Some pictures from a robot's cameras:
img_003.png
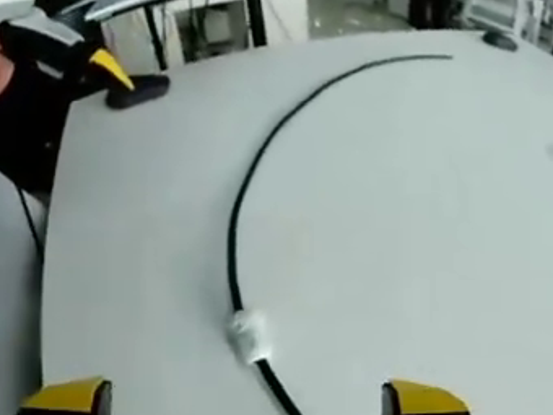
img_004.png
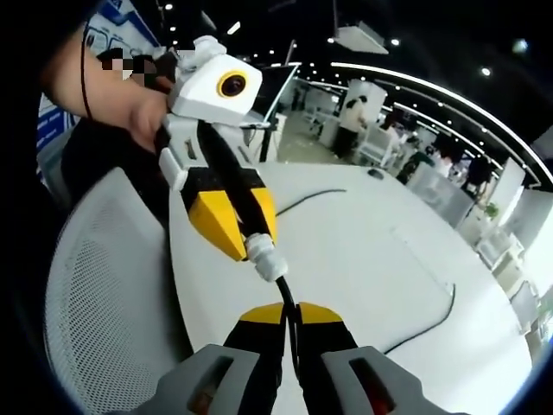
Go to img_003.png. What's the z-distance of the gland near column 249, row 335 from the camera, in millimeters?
Approx. 191 millimetres
